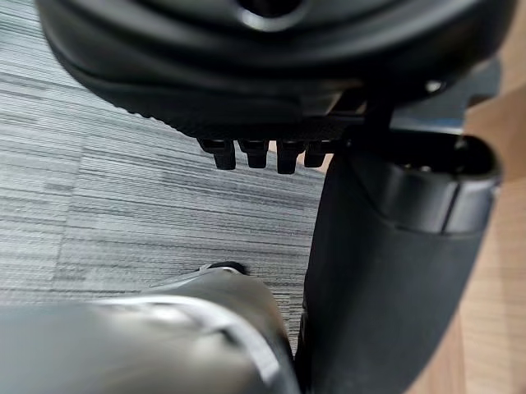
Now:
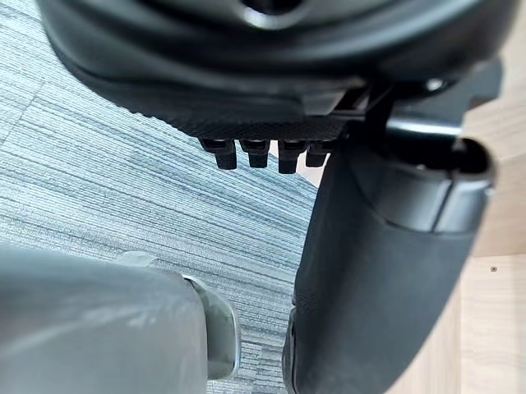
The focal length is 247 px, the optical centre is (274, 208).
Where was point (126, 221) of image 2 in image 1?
[172, 225]
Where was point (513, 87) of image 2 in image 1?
hidden
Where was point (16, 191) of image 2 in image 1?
[93, 222]
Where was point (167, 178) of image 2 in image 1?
[192, 187]
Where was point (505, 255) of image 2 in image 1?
hidden
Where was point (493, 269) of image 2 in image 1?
hidden
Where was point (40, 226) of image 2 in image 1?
[117, 241]
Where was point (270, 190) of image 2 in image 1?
[273, 177]
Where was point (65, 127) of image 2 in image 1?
[111, 167]
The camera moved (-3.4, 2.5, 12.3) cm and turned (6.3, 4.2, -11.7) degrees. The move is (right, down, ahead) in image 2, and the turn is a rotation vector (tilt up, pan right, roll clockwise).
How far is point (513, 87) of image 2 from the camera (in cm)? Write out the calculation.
In image 1: hidden, so can't triangulate
Depth by eye ≈ 24.0 cm
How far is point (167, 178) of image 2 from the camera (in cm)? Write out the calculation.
In image 1: (192, 187)
Lens distortion: small
Corrected for the turn = (192, 187) rotated by (-6.3, -4.2, 11.7) degrees = (176, 195)
Parallax in y = 195 - 178 = 17 px
Pixels from centre = 195 - 208 = -13 px
Depth = (focal length · move down - pixels from centre · move ahead) / parallax = (247 · 2.5 - (-13) · 12.3) / 17 = (617.5 - (-159.9)) / 17 = 777.4 / 17 = 45.7 cm
